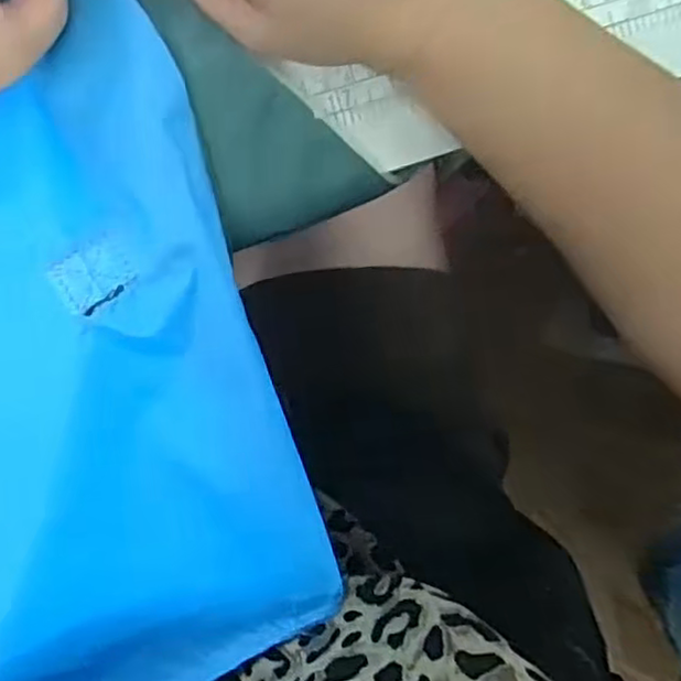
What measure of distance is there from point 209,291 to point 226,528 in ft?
0.314

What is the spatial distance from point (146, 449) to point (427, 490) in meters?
0.338

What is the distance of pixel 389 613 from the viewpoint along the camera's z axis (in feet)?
0.913

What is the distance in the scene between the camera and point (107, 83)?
0.236 meters

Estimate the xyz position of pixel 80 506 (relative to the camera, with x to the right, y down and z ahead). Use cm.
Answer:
(-9.9, 6.2, 26.0)

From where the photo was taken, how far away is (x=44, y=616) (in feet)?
0.875

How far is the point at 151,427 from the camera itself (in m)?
0.257

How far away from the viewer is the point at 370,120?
0.293m

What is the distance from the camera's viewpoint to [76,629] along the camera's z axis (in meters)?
0.273

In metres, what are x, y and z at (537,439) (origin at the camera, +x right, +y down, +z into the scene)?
(0.155, 0.081, 0.709)

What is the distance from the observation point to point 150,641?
0.282 m

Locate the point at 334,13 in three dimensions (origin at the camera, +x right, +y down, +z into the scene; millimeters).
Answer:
(-5, -109, 239)

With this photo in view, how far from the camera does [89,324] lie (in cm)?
23.0

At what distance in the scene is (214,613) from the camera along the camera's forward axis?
288 millimetres
